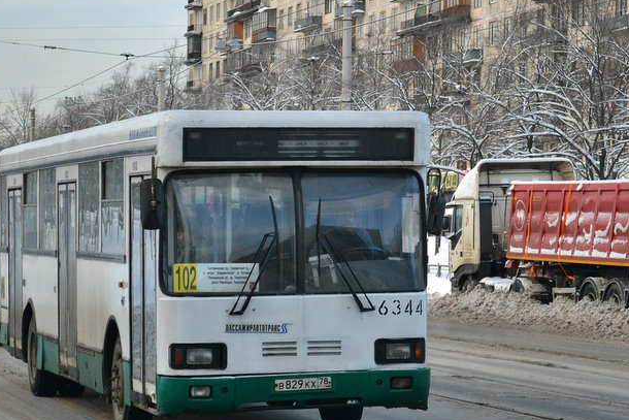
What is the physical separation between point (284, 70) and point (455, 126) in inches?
828

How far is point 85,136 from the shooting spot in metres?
12.8

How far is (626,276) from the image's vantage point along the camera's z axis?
29035 millimetres

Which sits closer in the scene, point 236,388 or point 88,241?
point 236,388

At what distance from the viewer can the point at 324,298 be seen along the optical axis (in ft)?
35.0

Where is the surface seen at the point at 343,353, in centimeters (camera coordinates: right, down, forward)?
(23, 110, 1069)

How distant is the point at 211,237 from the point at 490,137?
3939 cm

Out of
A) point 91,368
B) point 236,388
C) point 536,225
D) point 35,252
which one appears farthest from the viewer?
point 536,225

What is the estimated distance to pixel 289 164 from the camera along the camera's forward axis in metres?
10.8

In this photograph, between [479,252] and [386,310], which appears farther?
[479,252]

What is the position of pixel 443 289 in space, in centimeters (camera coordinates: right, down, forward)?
(373, 229, 4010)

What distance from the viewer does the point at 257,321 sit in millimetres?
10521

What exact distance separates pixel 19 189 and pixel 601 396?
6.73 m

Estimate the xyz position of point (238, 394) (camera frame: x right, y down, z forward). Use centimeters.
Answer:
(-57, 139, 1043)

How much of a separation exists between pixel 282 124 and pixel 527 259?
74.4 ft

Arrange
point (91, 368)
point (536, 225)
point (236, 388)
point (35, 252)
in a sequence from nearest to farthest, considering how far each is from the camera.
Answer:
point (236, 388), point (91, 368), point (35, 252), point (536, 225)

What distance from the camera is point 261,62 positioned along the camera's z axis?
73.3 meters

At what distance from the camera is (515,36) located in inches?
1988

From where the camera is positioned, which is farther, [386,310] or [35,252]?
[35,252]

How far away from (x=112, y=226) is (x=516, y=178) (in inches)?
972

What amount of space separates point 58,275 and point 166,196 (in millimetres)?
3396

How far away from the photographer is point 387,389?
35.3 feet

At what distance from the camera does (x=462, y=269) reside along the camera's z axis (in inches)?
1428
